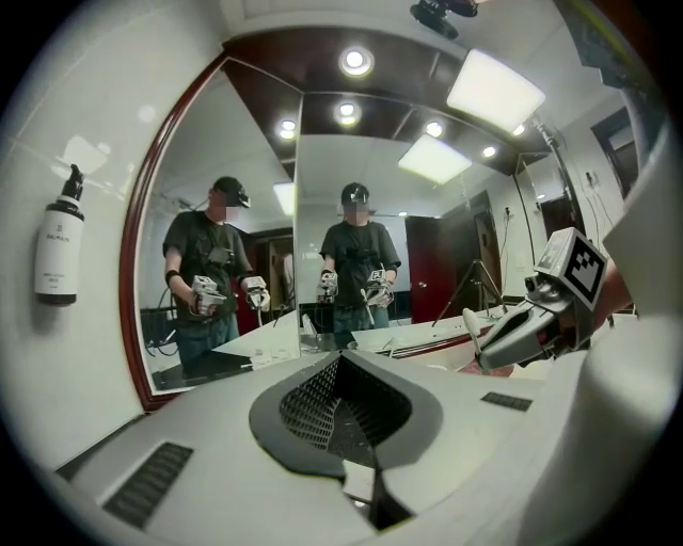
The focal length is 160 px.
Distance (the surface at (x=374, y=177), the surface at (x=385, y=371)) - 1.77m
the surface at (x=431, y=218) z distance from camera - 1.94m
more distant: the surface at (x=427, y=279) or the surface at (x=374, y=177) - the surface at (x=427, y=279)
nearer item, the surface at (x=427, y=220) vs the surface at (x=385, y=371) - the surface at (x=385, y=371)
the surface at (x=328, y=375) distance from lens - 0.09m
